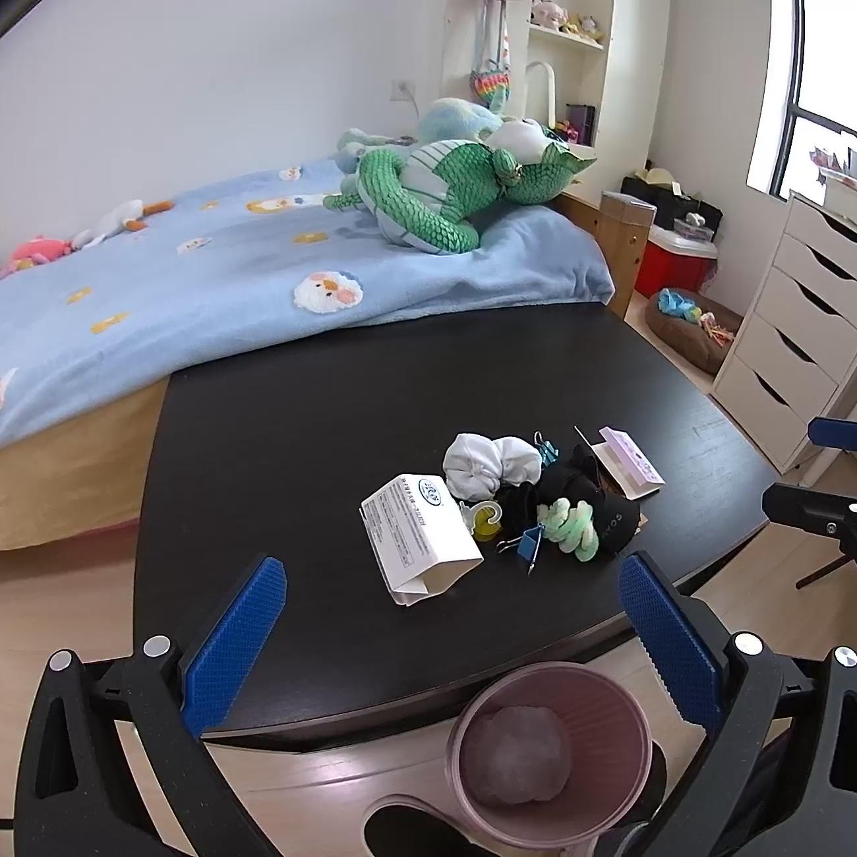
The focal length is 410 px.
need width of the white paper box at (424, 546)
Measure in cm.
Answer: 5.6cm
